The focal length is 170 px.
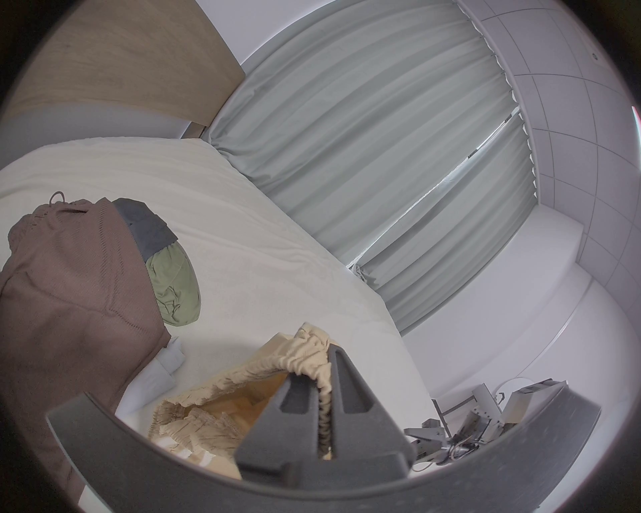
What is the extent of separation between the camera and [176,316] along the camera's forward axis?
21.2cm

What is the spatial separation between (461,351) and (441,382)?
42.3cm

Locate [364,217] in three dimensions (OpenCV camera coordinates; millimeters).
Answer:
(328, -289, 1244)

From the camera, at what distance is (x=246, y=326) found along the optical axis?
327 millimetres

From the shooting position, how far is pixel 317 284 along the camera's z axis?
2.437ft

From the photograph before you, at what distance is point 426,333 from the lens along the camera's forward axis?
1.80 m

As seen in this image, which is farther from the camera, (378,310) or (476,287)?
(476,287)

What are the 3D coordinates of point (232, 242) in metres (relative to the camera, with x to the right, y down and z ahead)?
(-0.258, -0.042, 0.473)

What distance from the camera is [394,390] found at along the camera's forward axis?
552 millimetres

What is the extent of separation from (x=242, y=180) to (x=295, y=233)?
1.488 ft

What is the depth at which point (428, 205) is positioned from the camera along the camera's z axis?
3.971 ft

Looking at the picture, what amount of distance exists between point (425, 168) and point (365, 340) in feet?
4.06

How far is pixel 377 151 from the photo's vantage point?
1.00 meters

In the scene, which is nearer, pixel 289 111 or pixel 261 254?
pixel 261 254

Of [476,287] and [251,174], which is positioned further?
[476,287]

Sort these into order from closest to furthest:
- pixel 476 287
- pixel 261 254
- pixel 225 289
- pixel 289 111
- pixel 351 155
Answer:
pixel 225 289
pixel 261 254
pixel 289 111
pixel 351 155
pixel 476 287

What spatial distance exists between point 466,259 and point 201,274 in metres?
2.17

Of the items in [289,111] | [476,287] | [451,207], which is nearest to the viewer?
[289,111]

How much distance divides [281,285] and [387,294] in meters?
1.45

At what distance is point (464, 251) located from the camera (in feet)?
4.81

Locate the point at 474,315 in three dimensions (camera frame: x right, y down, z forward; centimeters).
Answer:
(176.2, 67.7, 151.1)

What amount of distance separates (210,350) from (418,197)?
1468 millimetres

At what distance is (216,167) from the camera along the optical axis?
2.383 feet
